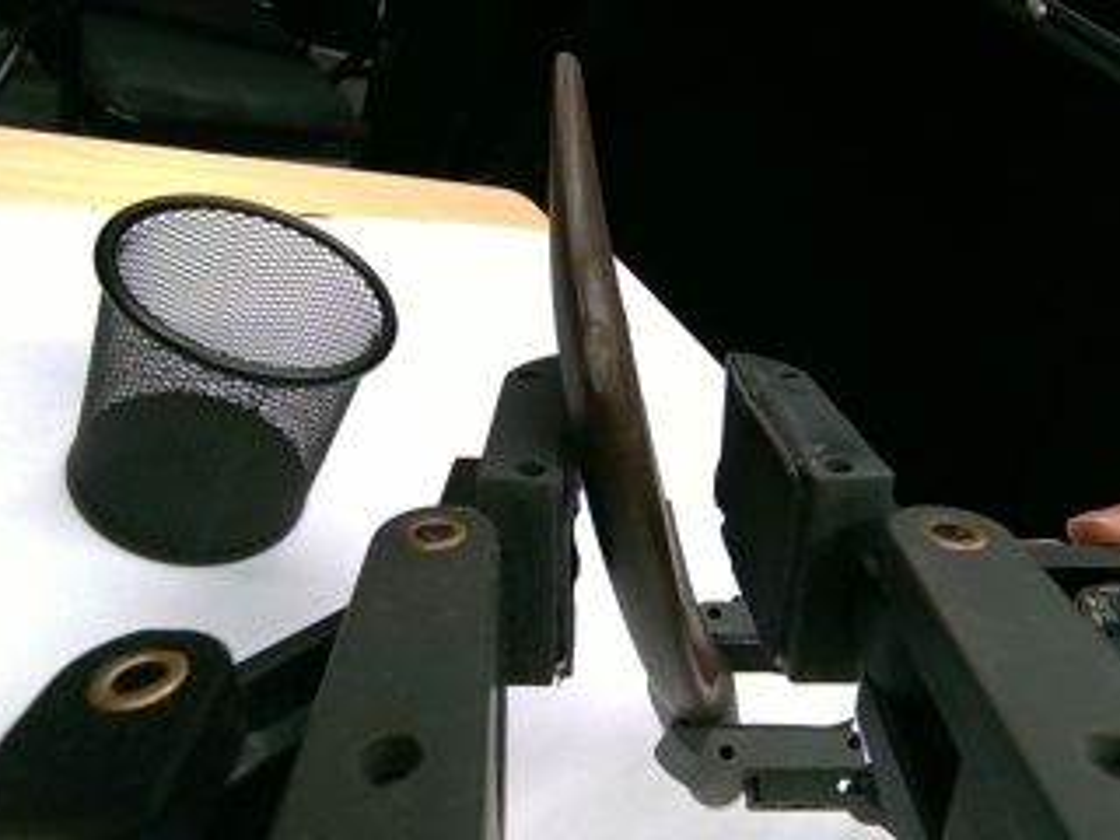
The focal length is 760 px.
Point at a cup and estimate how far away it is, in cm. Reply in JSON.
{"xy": [243, 334], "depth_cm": 28.7}
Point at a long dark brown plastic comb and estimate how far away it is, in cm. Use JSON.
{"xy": [603, 439], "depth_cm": 9.2}
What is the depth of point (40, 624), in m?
0.23
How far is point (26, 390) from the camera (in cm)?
28.2
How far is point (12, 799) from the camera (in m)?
0.05
